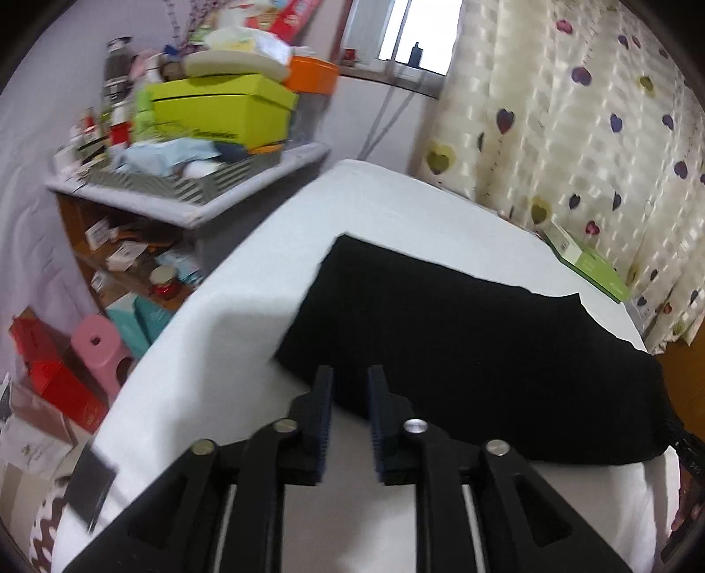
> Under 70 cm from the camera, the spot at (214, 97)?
yes
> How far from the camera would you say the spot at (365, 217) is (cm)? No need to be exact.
31 cm
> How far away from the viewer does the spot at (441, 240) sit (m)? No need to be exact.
0.31 m
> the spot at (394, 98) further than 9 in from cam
yes
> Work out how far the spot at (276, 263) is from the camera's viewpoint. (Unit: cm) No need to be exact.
21 cm
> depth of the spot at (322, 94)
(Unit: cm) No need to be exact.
48 cm
